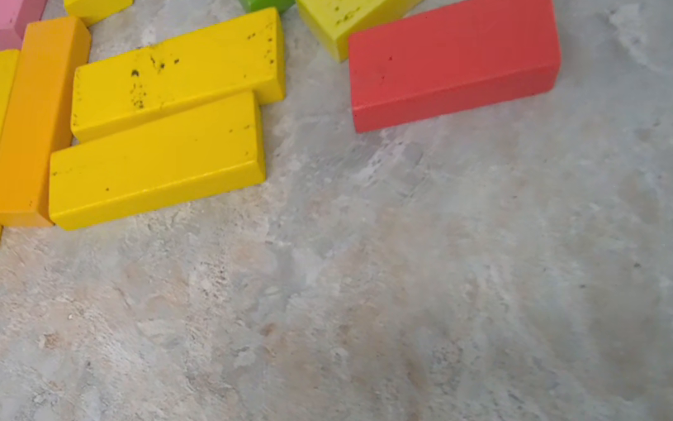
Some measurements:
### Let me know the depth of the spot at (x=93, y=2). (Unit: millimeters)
~260 millimeters

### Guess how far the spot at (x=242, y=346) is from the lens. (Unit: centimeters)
~20 centimeters

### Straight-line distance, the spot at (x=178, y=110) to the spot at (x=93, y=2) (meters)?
~0.08 meters

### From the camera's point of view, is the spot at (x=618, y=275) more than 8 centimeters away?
yes

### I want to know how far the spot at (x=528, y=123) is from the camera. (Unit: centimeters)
~22 centimeters

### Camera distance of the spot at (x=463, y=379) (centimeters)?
~18 centimeters

